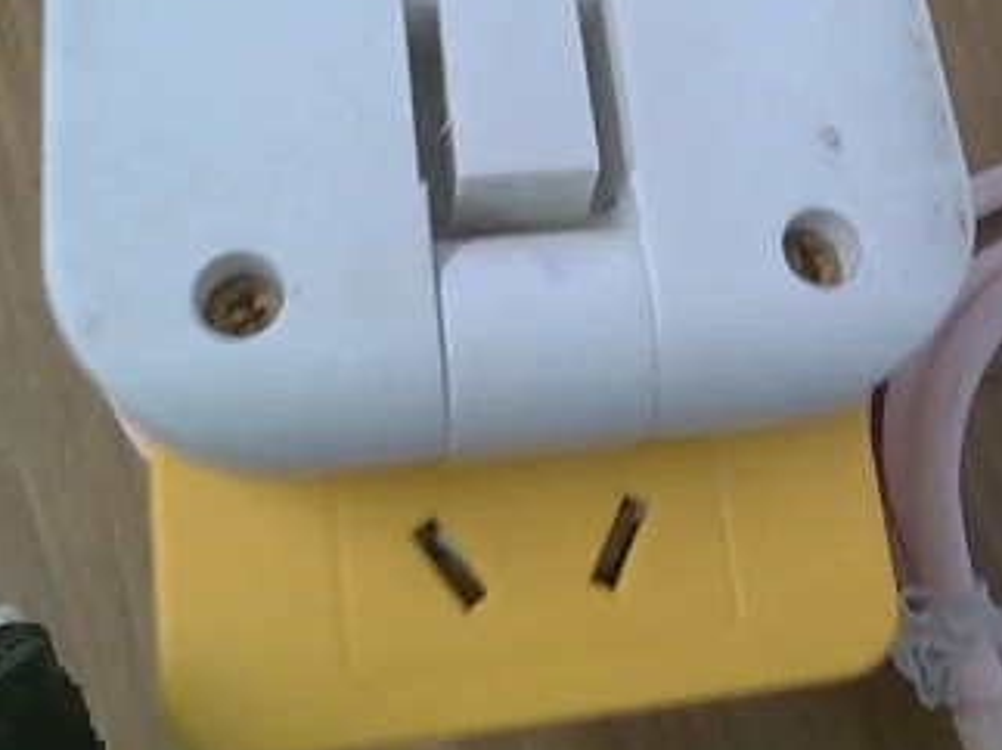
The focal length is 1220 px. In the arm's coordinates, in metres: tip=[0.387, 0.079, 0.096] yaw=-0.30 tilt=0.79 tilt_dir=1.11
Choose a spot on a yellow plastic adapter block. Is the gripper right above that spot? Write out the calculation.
Yellow plastic adapter block: pixel (355, 608)
Spot straight below the gripper: (597, 691)
Gap right in the image ≈ -0.019 m
Gap up in the image ≈ 0.007 m
Image right, in the arm's axes = (cos(yaw), sin(yaw)) = (cos(-0.30), sin(-0.30)) = (0.955, -0.296)
Image up, in the arm's axes = (-sin(yaw), cos(yaw)) = (0.296, 0.955)
Move = gap right · image right + gap up · image up = -0.019 · (0.955, -0.296) + 0.007 · (0.296, 0.955) = (-0.016, 0.012) m
New position = tip + move = (0.387, 0.079) + (-0.016, 0.012) = (0.371, 0.091) m
Length of the move = √((-0.016)² + 0.012²) = 0.02000 m
Lined up (within 0.02 m)? 0.02000 ≥ 0.02, so no
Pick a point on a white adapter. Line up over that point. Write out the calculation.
White adapter: pixel (501, 106)
Spot straight below the gripper: (597, 691)
Gap right in the image ≈ -0.010 m
Gap up in the image ≈ 0.040 m
Image right, in the arm's axes = (cos(yaw), sin(yaw)) = (cos(-0.30), sin(-0.30)) = (0.955, -0.296)
Image up, in the arm's axes = (-sin(yaw), cos(yaw)) = (0.296, 0.955)
Move = gap right · image right + gap up · image up = -0.010 · (0.955, -0.296) + 0.040 · (0.296, 0.955) = (0.002, 0.041) m
New position = tip + move = (0.387, 0.079) + (0.002, 0.041) = (0.389, 0.120) m
Length of the move = √(0.002² + 0.041²) = 0.041 m
Lined up already (within 0.02 m)? 0.041 ≥ 0.02, so no
